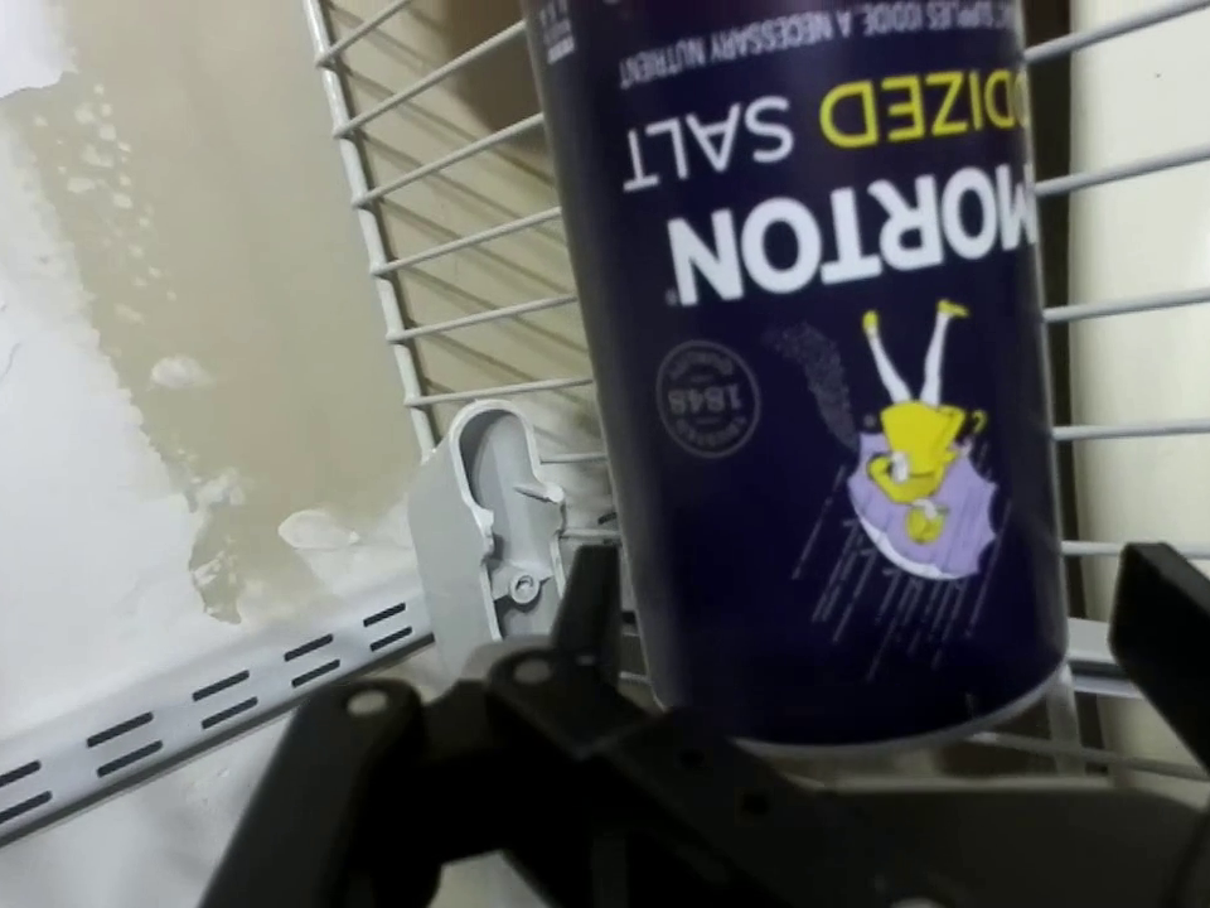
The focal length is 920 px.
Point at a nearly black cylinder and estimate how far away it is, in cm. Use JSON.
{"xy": [790, 143], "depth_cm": 13.0}
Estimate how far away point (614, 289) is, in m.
0.149
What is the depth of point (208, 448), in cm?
33.4
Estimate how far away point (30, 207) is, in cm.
30.0
